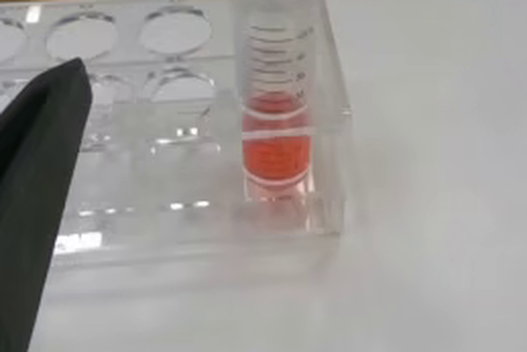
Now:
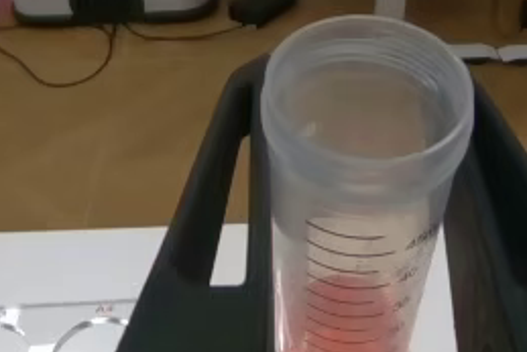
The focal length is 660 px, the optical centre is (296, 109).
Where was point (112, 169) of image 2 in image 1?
hidden
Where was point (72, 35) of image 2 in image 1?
out of view
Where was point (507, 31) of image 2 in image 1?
out of view
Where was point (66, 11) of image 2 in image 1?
out of view
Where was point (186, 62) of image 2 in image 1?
out of view
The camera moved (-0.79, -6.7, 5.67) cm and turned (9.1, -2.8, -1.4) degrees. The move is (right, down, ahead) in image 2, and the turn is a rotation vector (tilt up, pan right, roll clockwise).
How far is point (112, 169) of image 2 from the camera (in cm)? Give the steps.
In image 1: hidden, so can't triangulate
Depth by eye ~ 139.8 cm
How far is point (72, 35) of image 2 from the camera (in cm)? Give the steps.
In image 1: out of view, so can't triangulate
Depth by eye ~ 183.7 cm
